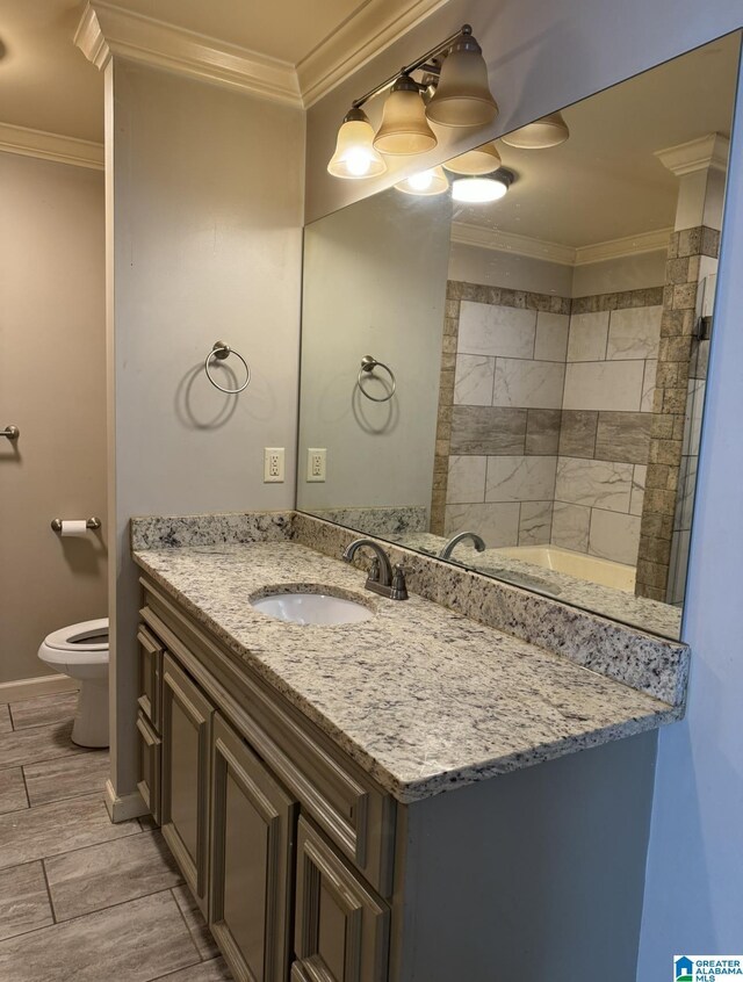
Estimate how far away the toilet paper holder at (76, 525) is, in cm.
301.5
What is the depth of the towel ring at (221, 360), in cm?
213.7
